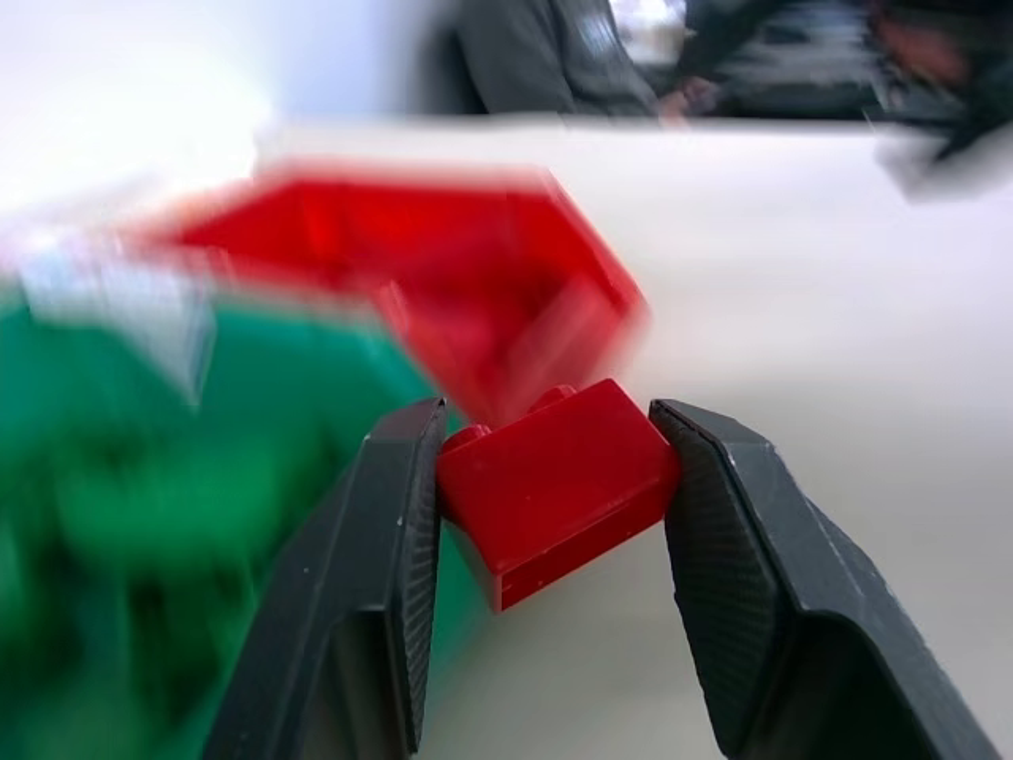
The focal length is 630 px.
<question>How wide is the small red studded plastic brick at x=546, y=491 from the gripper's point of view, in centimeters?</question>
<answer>Around 3.1cm.</answer>
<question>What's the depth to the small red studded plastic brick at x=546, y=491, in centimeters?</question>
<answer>Around 8.6cm.</answer>
